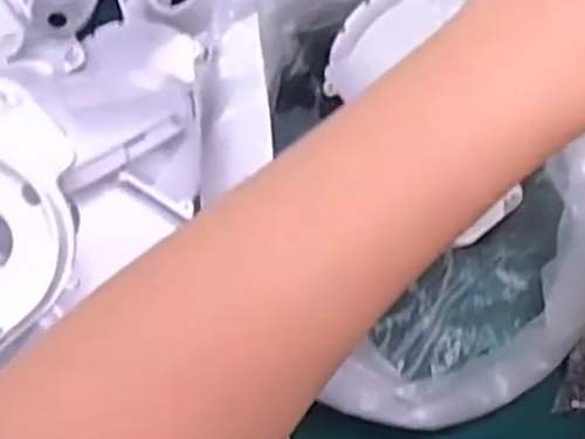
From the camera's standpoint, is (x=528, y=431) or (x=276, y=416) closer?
(x=276, y=416)

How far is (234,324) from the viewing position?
21.5 cm

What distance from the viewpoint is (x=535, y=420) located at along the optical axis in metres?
0.326

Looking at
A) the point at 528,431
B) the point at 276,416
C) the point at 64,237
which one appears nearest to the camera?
the point at 276,416

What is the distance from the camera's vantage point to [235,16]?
0.343 meters

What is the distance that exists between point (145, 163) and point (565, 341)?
187 mm

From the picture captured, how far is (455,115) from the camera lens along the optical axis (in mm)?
217

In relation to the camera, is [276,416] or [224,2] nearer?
[276,416]

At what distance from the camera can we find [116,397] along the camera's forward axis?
20.1 cm

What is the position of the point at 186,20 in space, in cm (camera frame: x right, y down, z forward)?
(-4.2, -8.2, 36.2)

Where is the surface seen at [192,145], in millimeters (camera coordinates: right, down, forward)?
(-40, -30, 357)

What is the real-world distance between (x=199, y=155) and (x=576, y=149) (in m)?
0.154

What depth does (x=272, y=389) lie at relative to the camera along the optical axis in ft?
0.725

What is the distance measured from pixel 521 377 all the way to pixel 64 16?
244 mm

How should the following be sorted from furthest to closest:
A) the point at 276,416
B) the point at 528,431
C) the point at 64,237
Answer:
the point at 528,431
the point at 64,237
the point at 276,416

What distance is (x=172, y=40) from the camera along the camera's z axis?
363 mm

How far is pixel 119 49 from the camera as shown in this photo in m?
0.374

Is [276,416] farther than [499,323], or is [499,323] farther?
[499,323]

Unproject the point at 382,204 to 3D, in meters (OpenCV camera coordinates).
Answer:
(0.024, -0.004, 0.213)

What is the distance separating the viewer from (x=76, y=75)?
0.377 metres

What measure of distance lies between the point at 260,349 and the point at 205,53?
0.582 feet

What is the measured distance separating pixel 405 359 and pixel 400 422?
33mm

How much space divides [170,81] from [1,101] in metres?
0.083
